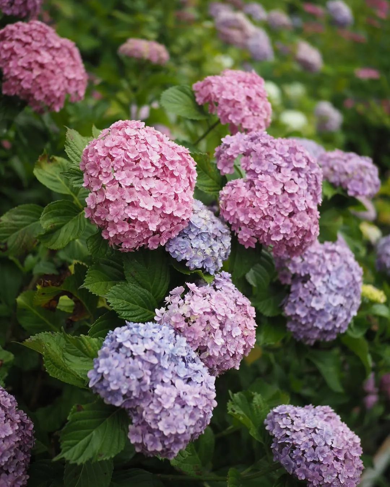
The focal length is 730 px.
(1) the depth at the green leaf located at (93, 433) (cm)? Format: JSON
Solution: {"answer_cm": 89.3}
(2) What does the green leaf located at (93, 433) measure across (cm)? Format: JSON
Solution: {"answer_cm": 7.6}
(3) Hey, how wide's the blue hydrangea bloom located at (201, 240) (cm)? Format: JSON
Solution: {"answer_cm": 8.8}
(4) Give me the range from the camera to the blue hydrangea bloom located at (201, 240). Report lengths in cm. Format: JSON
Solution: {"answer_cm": 103.0}
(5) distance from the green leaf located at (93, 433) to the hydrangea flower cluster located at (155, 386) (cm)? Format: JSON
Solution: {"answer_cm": 9.6}
